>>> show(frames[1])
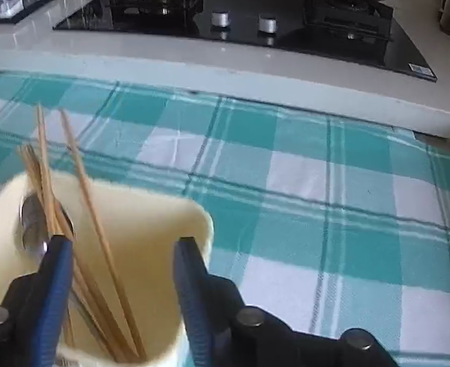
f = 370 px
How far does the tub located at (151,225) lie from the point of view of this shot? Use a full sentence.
Along the camera's viewing axis, the tub located at (151,225) is 27.0 centimetres out.
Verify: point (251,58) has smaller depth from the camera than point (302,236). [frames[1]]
no
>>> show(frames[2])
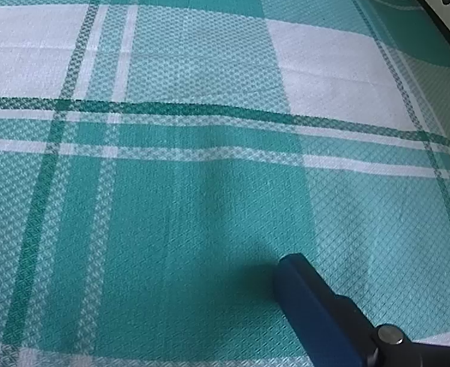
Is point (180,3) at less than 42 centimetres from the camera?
yes
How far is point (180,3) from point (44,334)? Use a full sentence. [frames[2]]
Measured point to point, point (180,3) and point (44,334) are 17.8 centimetres apart.
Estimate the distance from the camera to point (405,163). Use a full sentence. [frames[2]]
Point (405,163) is at a depth of 16.1 centimetres.
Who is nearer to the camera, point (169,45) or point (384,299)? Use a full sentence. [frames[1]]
Weighing point (169,45) against point (384,299) for camera distance, the nearer is point (384,299).
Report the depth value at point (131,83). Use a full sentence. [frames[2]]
In camera coordinates, point (131,83) has a depth of 14.9 centimetres.
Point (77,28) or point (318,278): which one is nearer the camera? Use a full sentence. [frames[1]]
Between point (318,278) and point (77,28), the nearer to the camera turns out to be point (318,278).
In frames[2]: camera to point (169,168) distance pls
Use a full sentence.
Judging by eye, point (169,168) is 13.1 centimetres from the camera.
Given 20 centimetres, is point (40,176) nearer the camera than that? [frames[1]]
no
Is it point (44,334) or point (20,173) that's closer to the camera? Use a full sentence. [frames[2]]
Between point (44,334) and point (20,173), the one that comes first in depth is point (44,334).
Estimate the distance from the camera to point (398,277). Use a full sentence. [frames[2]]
Measured from the camera, point (398,277) is 12.9 centimetres away.
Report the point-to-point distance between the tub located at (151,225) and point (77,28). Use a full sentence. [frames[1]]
The straight-line distance between the tub located at (151,225) and point (77,28) is 53.1 centimetres.
